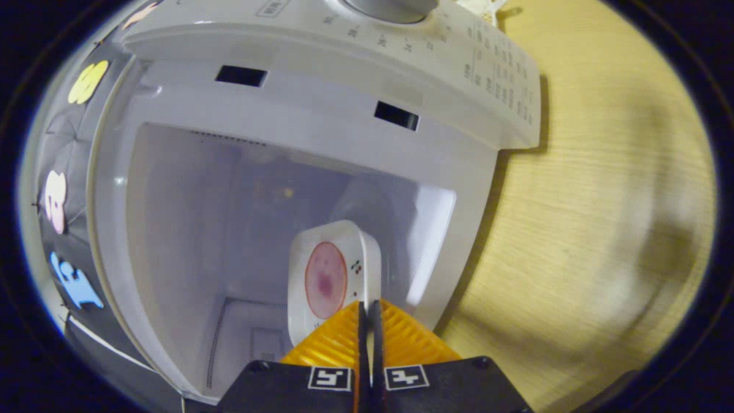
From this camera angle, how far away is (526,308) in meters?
0.11

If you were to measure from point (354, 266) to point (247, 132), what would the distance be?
0.380 ft

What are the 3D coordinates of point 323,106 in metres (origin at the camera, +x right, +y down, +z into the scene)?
(-0.019, -0.050, 0.093)

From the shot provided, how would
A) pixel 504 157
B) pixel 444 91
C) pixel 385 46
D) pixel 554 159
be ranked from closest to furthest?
1. pixel 385 46
2. pixel 444 91
3. pixel 554 159
4. pixel 504 157

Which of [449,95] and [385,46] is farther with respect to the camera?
[449,95]

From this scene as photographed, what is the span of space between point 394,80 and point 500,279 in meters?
0.15

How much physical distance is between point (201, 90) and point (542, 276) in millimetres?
211

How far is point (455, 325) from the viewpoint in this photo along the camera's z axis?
15.7cm

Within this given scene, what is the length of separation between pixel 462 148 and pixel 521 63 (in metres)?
0.08

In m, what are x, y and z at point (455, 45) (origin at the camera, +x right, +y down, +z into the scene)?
(0.039, -0.081, 0.073)

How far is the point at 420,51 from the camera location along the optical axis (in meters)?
0.07

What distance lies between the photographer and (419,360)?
7.1cm

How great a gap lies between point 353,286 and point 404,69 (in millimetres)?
145

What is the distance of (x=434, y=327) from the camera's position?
17.3 cm

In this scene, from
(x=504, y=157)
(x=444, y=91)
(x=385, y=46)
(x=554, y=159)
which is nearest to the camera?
(x=385, y=46)

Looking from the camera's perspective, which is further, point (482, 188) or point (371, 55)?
point (482, 188)

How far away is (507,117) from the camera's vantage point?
3.82 inches

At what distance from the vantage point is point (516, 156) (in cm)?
14.3

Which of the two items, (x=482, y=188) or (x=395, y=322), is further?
(x=482, y=188)

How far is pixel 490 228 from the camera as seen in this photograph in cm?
15.7

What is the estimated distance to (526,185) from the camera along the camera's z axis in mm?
133

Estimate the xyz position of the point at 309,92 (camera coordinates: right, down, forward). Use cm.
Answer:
(-2.5, -5.7, 8.9)

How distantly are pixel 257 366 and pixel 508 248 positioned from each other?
162 mm
